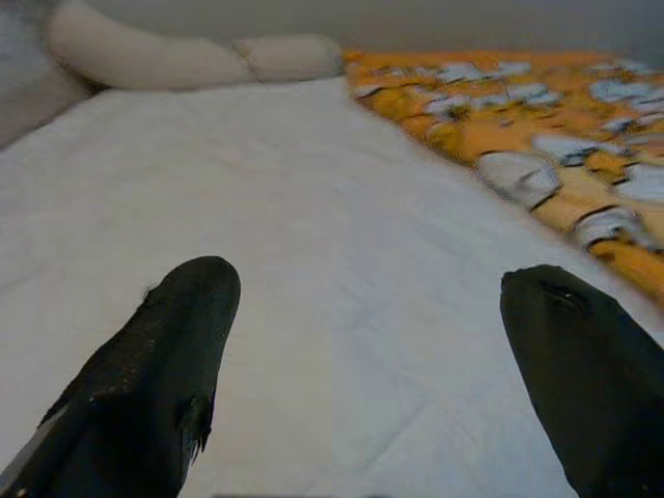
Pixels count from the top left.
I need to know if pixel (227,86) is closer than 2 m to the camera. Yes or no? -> yes
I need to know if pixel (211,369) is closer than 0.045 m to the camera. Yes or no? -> no
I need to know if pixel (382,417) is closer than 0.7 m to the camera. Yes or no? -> yes
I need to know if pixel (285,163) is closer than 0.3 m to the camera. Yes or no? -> no
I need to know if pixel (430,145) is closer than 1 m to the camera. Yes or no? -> yes
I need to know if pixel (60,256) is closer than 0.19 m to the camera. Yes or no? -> no
